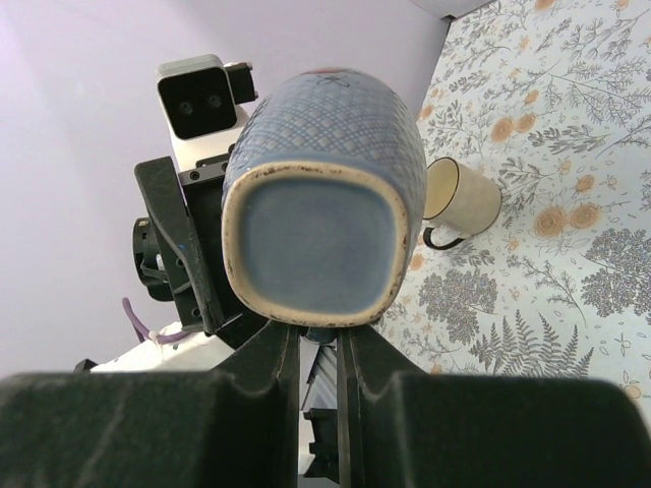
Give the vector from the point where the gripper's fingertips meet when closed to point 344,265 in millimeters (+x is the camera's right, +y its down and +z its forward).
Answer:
(6, -15, -54)

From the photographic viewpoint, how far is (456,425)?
0.102 feet

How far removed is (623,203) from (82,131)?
75.1cm

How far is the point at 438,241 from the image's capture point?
1.991 ft

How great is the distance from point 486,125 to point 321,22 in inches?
14.80

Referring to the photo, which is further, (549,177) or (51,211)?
(51,211)

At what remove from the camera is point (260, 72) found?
0.728m

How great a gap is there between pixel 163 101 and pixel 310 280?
19.7 cm

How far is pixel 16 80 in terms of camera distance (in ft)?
1.967

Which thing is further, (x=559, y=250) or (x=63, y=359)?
(x=63, y=359)

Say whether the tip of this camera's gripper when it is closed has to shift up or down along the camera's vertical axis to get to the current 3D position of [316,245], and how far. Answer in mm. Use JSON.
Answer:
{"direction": "up", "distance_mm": 20}

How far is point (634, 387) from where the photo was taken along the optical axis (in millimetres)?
349

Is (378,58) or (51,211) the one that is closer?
(51,211)

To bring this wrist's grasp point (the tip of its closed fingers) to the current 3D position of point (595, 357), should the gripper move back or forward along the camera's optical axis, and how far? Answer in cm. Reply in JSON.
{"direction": "forward", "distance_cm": 23.5}

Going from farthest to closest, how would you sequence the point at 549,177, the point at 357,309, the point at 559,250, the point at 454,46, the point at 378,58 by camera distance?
the point at 378,58 > the point at 454,46 > the point at 549,177 > the point at 559,250 > the point at 357,309

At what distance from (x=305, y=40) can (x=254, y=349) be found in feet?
2.550

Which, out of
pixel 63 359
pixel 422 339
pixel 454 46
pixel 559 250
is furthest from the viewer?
pixel 454 46

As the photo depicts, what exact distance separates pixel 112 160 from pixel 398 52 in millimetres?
590

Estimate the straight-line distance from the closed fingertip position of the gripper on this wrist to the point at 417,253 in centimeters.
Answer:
55.4

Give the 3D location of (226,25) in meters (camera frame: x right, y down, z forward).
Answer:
(-0.174, -0.389, 0.693)

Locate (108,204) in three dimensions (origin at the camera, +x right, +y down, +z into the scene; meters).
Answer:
(-0.370, -0.074, 0.675)

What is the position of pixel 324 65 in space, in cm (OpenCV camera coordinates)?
(-0.2, -35.4, 76.9)

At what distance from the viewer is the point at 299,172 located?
8.4 centimetres

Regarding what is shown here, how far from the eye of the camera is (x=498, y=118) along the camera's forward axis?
594 mm

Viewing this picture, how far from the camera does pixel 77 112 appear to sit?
0.635 meters

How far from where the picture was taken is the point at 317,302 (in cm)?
9.9
